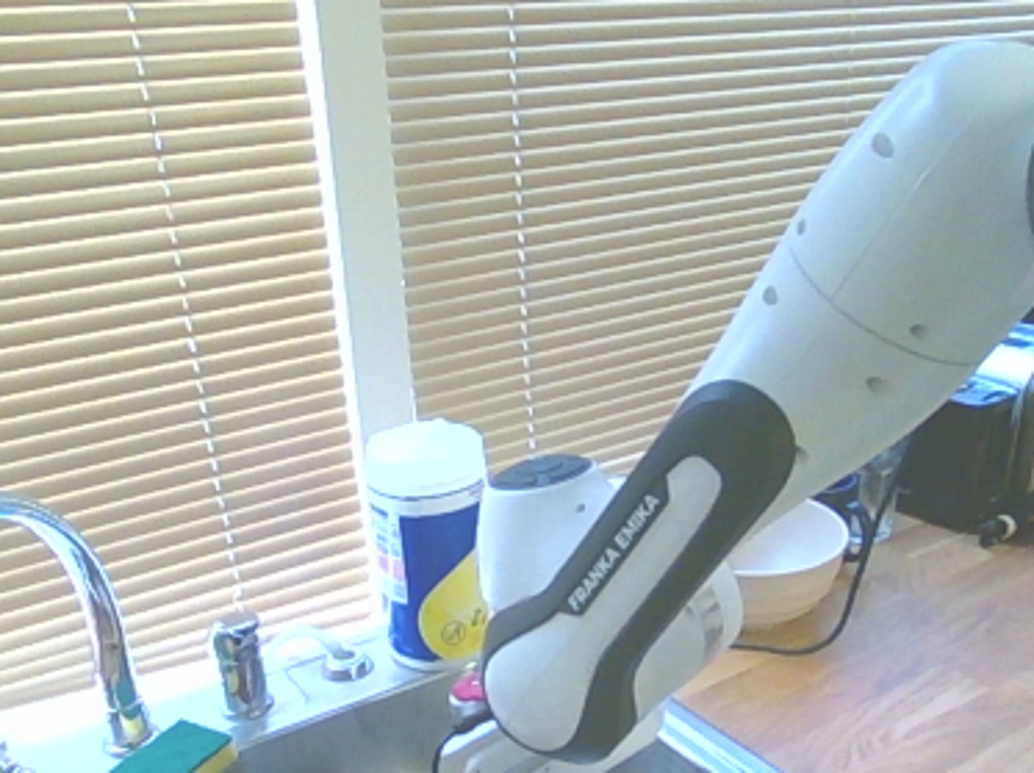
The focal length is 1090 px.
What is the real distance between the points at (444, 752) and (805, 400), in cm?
35.8
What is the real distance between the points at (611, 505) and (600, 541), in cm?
2.0
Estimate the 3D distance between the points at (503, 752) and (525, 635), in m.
0.175
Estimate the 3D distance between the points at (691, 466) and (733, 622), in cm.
18.9
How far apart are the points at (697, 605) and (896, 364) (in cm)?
21.2
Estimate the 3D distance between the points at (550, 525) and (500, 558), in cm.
4.2
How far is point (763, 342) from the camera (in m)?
0.501
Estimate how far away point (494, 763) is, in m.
0.735
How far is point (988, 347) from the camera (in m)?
0.482
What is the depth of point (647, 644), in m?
0.560
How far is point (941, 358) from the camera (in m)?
0.472
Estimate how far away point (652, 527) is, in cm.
52.9
